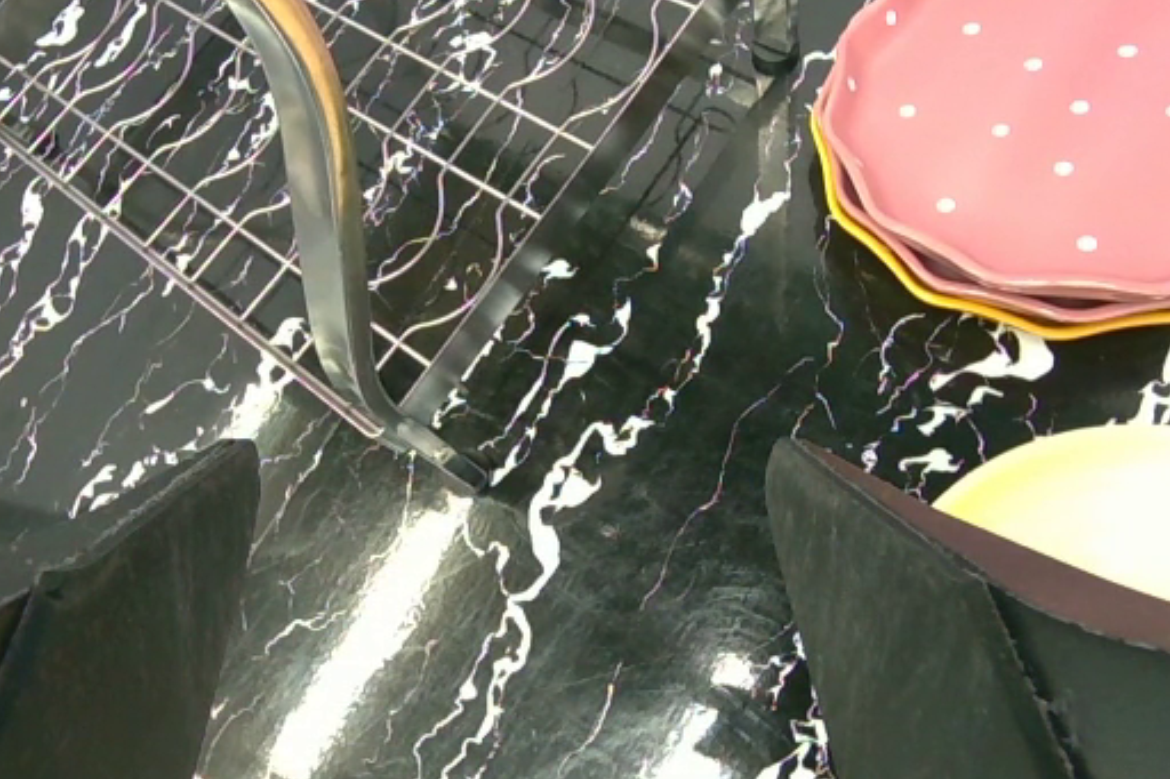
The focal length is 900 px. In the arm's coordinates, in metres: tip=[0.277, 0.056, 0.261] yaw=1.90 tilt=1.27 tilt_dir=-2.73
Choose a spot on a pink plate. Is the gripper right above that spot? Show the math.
Pink plate: at (1031, 119)
Spot straight below the gripper: (663, 610)
Error right in the image ≈ 0.165 m
Error up in the image ≈ 0.179 m
Image right, in the arm's axes = (cos(yaw), sin(yaw)) = (cos(1.90), sin(1.90)) = (-0.323, 0.946)
Image up, in the arm's axes = (-sin(yaw), cos(yaw)) = (-0.946, -0.323)
Move = error right * image right + error up * image up = 0.165 * (-0.323, 0.946) + 0.179 * (-0.946, -0.323) = (-0.223, 0.098) m
Goal = tip + move = (0.277, 0.056) + (-0.223, 0.098) = (0.054, 0.154) m
Length of the move = sqrt((-0.223)^2 + 0.098^2) = 0.244 m
Lined up (within 0.02 m)? 0.244 >= 0.02, so no
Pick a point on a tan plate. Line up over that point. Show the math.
Tan plate: at (1134, 506)
Spot straight below the gripper: (663, 610)
Error right in the image ≈ 0.175 m
Error up in the image ≈ 0.028 m
Image right, in the arm's axes = (cos(yaw), sin(yaw)) = (cos(1.90), sin(1.90)) = (-0.323, 0.946)
Image up, in the arm's axes = (-sin(yaw), cos(yaw)) = (-0.946, -0.323)
Move = error right * image right + error up * image up = 0.175 * (-0.323, 0.946) + 0.028 * (-0.946, -0.323) = (-0.083, 0.157) m
Goal = tip + move = (0.277, 0.056) + (-0.083, 0.157) = (0.194, 0.213) m
Length of the move = sqrt((-0.083)^2 + 0.157^2) = 0.178 m
Lined up before the move (within 0.02 m)? 0.178 >= 0.02, so no
